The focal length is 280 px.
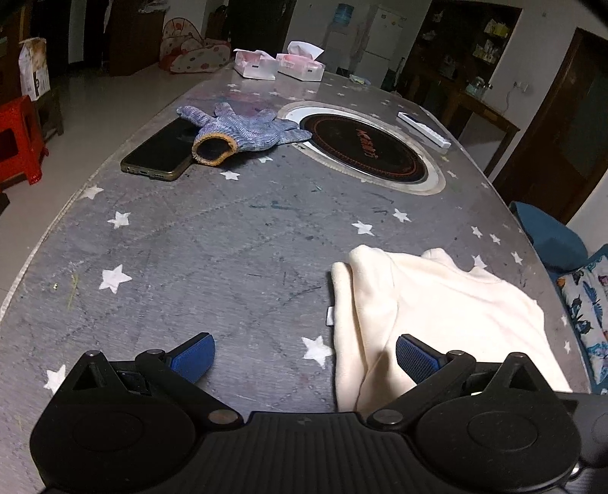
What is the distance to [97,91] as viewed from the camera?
1.888 metres

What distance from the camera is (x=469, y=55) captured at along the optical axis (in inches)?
87.66

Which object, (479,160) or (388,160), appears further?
(479,160)

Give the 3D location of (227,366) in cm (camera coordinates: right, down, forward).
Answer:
(-4.9, 6.2, 16.3)

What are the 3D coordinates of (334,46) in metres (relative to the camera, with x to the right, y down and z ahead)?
(0.451, -3.494, 3.451)

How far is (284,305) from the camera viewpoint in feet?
0.661

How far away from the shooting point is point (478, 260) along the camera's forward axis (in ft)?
1.027

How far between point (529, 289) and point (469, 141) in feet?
9.275

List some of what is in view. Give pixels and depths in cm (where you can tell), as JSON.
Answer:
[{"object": "round inset hob", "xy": [365, 148], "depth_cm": 43.2}, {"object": "blue knit glove", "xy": [242, 130]}, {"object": "red stool", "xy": [18, 141]}, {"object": "grey star-print table", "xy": [228, 243], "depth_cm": 22.5}, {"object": "white remote", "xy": [423, 130], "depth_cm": 58.9}, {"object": "dark phone", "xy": [159, 152], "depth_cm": 27.0}]

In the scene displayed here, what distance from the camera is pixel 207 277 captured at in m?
0.199

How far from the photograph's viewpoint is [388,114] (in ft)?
2.044

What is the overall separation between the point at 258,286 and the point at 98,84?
3574 millimetres

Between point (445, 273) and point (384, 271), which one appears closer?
point (384, 271)

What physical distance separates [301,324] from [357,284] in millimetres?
49

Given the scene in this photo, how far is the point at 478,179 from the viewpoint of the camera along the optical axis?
1.705 feet

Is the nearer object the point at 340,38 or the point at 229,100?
the point at 229,100

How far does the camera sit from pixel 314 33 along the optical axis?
10.863ft

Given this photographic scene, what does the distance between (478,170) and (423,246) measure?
0.479 meters
